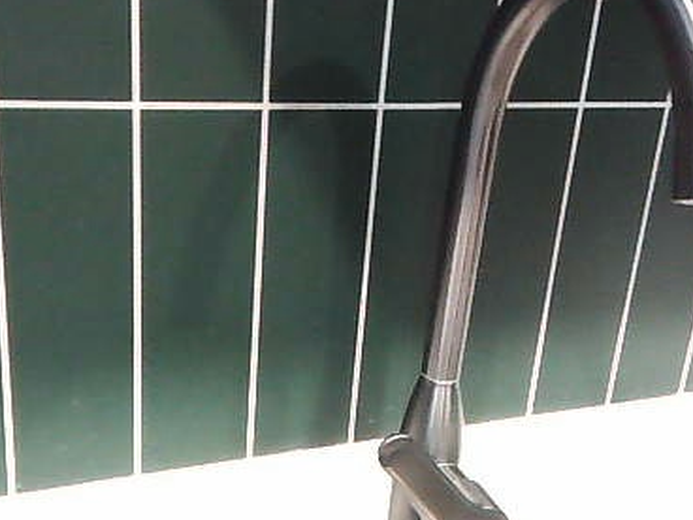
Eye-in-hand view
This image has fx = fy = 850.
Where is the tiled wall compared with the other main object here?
The tiled wall is behind the faucet.
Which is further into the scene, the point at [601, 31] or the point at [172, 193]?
the point at [601, 31]
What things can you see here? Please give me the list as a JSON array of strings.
["faucet", "faucet handle", "tiled wall", "white surface"]
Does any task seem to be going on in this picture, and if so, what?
No task is clearly under way, as nothing is being held or moved in view.
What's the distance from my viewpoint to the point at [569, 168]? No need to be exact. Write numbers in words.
sixty-two centimetres
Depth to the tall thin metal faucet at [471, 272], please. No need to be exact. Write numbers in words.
fifty centimetres
